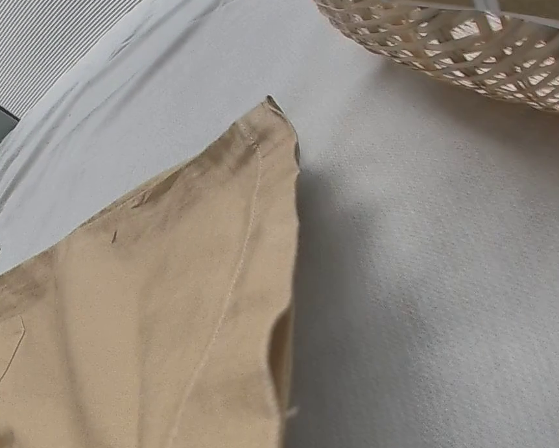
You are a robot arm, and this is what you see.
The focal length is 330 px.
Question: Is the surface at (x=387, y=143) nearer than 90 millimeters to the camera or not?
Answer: no

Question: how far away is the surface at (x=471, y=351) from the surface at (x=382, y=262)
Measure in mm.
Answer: I'd say 47 millimeters.

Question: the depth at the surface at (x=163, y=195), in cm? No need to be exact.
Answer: Close to 19 centimeters.

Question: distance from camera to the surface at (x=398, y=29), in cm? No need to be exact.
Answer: It's 12 centimeters away.

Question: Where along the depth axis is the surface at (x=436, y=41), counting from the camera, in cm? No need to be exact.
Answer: Around 12 centimeters.

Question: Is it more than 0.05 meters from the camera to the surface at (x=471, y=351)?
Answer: yes

